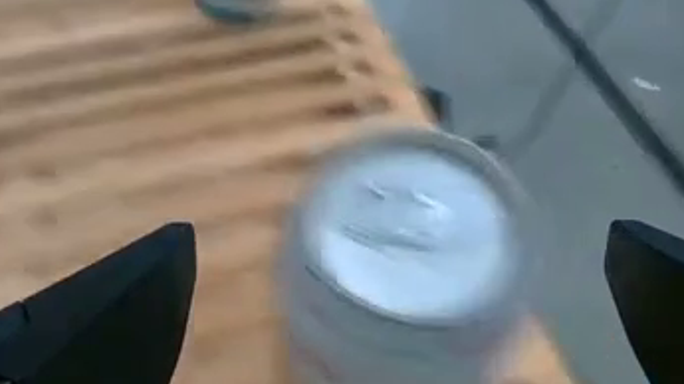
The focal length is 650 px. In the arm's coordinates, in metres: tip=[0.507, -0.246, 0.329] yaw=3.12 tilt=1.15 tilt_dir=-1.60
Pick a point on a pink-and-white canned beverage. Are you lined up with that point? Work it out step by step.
Pink-and-white canned beverage: pixel (403, 258)
Where the gripper would land if lowered vertically: (388, 362)
Error right in the image: about 0.004 m
Error up in the image: about 0.019 m
Image right, in the arm's axes = (cos(yaw), sin(yaw)) = (cos(3.12), sin(3.12)) = (-1.000, 0.022)
Image up, in the arm's axes = (-sin(yaw), cos(yaw)) = (-0.022, -1.000)
Move = error right * image right + error up * image up = 0.004 * (-1.000, 0.022) + 0.019 * (-0.022, -1.000) = (-0.004, -0.019) m
Goal = tip + move = (0.507, -0.246) + (-0.004, -0.019) = (0.503, -0.265) m
Distance to move = sqrt((-0.004)^2 + (-0.019)^2) = 0.019 m
Lined up (within 0.02 m)? 0.019 < 0.02, so yes
